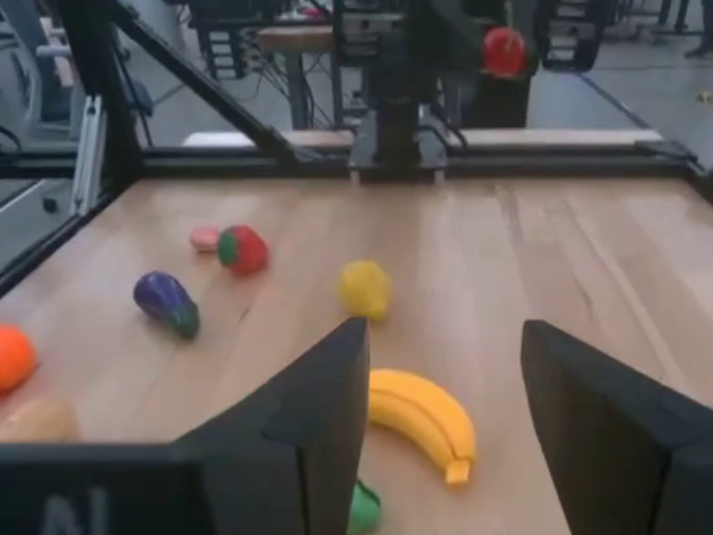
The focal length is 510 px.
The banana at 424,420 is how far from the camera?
Maybe 0.297 metres.

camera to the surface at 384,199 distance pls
It's roughly 0.617 metres from the lens.

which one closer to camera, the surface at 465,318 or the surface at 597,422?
The surface at 597,422 is nearer.

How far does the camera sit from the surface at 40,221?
I'd say 2.458 metres.

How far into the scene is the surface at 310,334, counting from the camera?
About 0.410 metres from the camera.

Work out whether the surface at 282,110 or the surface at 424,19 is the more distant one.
The farther one is the surface at 282,110.

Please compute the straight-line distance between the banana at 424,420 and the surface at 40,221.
That's roughly 2.649 metres.

